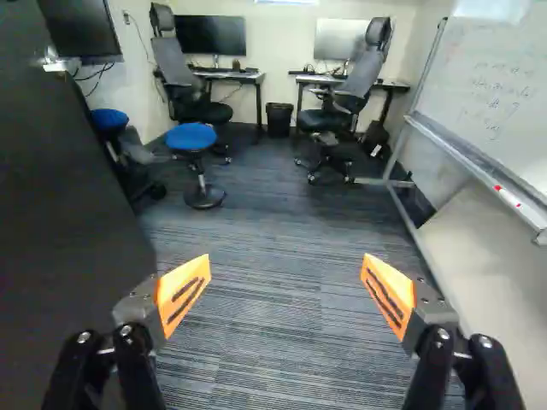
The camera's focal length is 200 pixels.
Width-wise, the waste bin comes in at 0.31 m.
